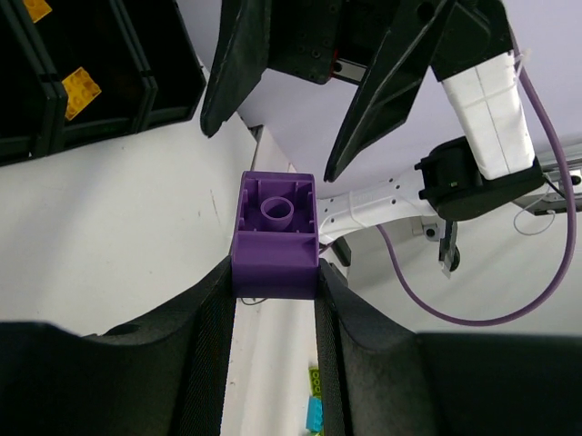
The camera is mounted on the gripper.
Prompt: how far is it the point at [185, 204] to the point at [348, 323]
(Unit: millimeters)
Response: Roughly 493 millimeters.

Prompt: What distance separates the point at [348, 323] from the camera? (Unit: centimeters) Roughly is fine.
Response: The camera is 8 centimeters from the point at [348, 323].

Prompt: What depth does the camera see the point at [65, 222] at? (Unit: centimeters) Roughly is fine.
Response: Estimated at 37 centimeters.

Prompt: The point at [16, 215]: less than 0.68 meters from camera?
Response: Yes

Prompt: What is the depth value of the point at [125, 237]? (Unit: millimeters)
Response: I'd estimate 431 millimeters.

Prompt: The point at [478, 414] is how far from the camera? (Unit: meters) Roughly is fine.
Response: Looks like 0.03 meters.

